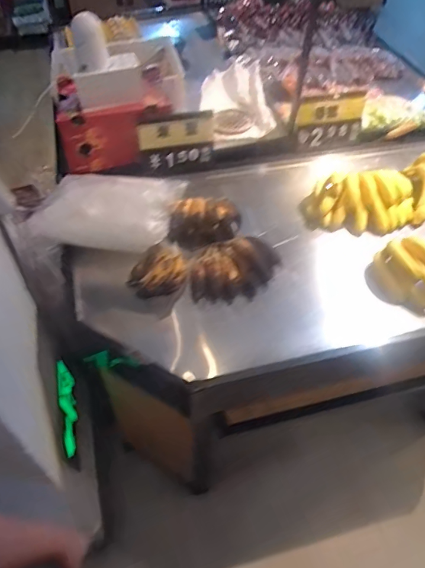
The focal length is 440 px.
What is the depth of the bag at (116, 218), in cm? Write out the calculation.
Opposite edges: (29, 217), (168, 226)
True span ≈ 34.4 cm
Apparent span = √((168 - 29)² + (226 - 217)²) = 139 px
Depth = focal length × true span / apparent span = 440 × 34.4 / 139 = 108.9 cm
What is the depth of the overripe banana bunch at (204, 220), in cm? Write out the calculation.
Opposite edges: (169, 222), (241, 222)
True span ≈ 18.4 cm
Apparent span = 241 - 169 = 72 px
Depth = focal length × true span / apparent span = 440 × 18.4 / 72 = 112.4 cm
